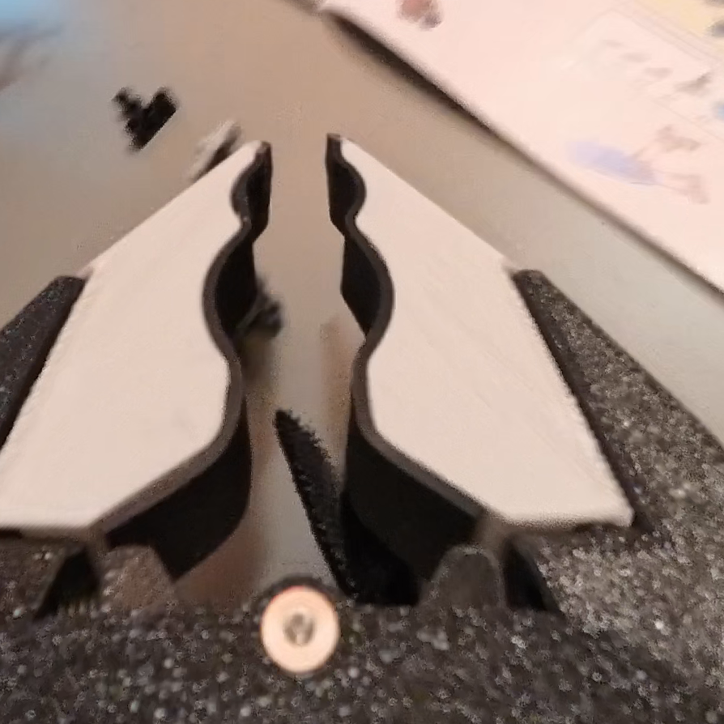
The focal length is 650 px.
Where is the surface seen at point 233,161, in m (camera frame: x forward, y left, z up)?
(0.116, 0.024, 0.038)

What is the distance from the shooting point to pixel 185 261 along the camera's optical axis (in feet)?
0.308

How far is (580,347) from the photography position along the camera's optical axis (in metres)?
0.087

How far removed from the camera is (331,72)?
0.216 meters

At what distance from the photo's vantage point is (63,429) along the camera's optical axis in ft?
0.240

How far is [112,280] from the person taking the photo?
0.090 metres

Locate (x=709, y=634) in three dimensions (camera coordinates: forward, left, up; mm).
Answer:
(64, -28, -21)

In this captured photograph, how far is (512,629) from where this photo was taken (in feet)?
0.193

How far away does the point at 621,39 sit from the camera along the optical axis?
0.611 feet

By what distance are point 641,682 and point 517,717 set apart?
0.033 ft

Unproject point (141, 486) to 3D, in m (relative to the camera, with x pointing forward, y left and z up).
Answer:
(0.069, 0.023, -0.012)

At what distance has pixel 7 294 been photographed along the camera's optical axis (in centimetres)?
22.1

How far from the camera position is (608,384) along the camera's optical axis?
0.271 ft

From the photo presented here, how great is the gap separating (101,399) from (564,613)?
52 millimetres
